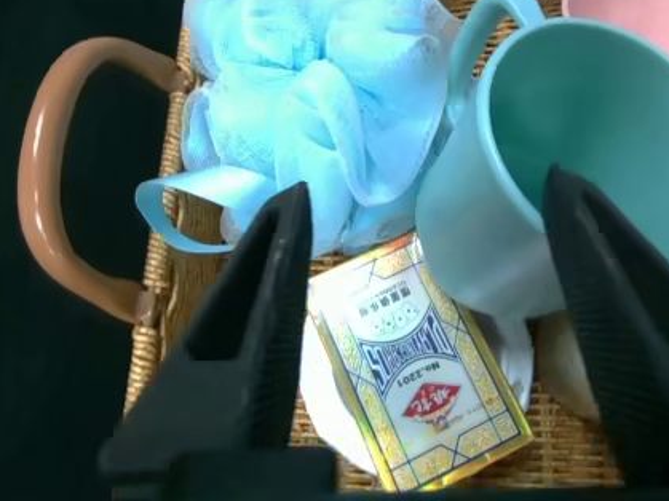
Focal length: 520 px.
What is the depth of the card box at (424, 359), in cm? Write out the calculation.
True size ≈ 6.1 cm
Edges: (345, 399), (479, 332)
Apparent size = sqrt((479 - 345)^2 + (399 - 332)^2) = 150 px
Depth = focal length * true size / apparent size = 520 * 6.1 / 150 = 21.1 cm
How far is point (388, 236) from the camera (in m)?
0.22
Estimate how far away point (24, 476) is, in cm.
26.2
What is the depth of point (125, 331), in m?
0.28
